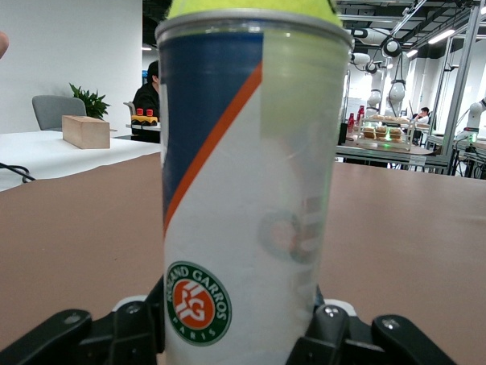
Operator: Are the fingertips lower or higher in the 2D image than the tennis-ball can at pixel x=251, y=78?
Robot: lower
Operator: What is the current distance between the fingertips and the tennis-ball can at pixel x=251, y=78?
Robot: ~0.120 m
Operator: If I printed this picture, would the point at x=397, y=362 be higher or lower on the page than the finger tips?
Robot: lower
